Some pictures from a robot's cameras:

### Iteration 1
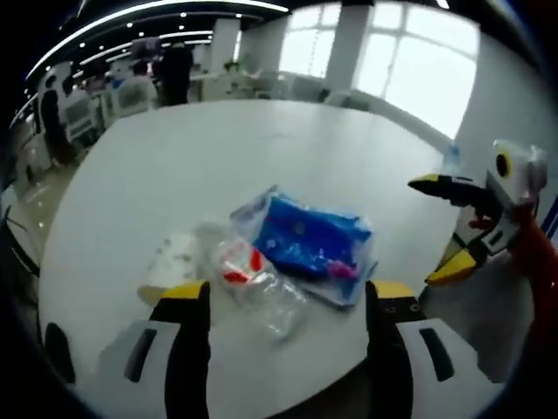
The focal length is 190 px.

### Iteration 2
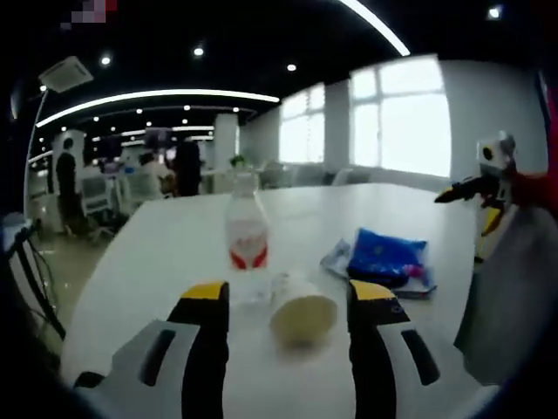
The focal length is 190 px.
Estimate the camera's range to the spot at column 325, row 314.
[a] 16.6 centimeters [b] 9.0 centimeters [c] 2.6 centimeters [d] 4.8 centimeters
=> a
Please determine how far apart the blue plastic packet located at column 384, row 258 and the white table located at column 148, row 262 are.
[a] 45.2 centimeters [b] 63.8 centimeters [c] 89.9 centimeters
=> a
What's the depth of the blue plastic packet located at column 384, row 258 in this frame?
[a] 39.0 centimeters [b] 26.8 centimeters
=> b
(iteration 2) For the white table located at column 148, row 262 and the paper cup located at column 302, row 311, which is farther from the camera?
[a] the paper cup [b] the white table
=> b
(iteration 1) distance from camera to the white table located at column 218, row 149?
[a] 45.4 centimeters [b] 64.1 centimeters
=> a
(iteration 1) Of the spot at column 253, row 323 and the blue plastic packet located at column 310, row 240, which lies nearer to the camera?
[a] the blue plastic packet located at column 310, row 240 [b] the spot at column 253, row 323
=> b
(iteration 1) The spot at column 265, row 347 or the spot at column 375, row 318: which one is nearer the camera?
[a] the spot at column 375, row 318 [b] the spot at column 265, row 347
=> a
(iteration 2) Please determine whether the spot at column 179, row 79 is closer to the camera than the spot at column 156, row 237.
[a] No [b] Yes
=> a
